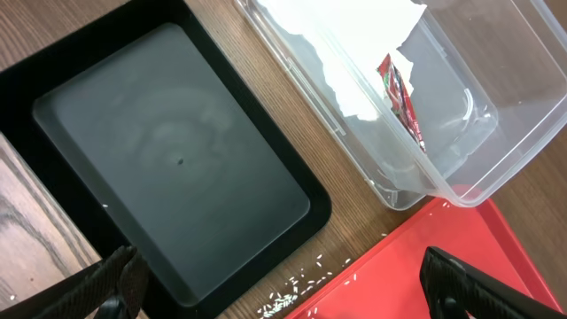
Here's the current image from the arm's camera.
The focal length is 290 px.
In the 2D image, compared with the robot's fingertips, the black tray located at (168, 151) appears higher.
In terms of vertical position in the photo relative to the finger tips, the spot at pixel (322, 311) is further down.
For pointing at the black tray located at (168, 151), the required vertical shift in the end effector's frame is down.
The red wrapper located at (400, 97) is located 231 mm from the end effector's fingertips.
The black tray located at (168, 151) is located 229 mm from the end effector's fingertips.
